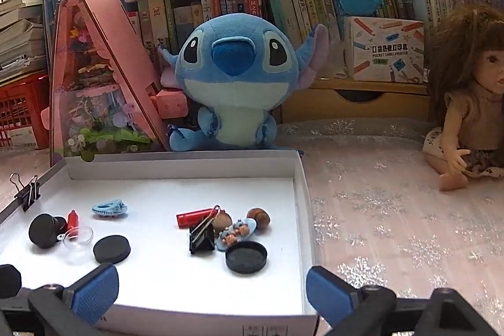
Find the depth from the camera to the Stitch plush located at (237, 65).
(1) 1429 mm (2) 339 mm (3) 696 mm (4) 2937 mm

2

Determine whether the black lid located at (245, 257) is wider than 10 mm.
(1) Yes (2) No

1

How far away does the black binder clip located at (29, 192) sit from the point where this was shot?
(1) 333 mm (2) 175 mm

1

